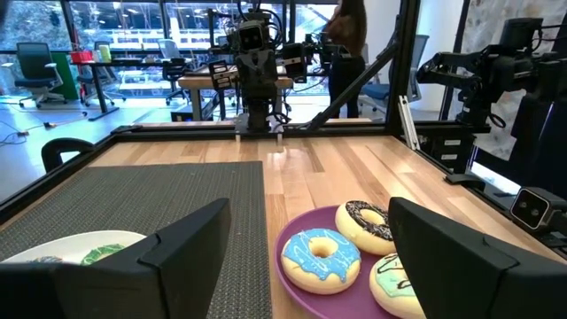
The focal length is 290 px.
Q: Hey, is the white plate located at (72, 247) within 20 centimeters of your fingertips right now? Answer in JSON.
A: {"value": false}
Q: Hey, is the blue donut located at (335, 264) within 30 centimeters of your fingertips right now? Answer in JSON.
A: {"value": true}
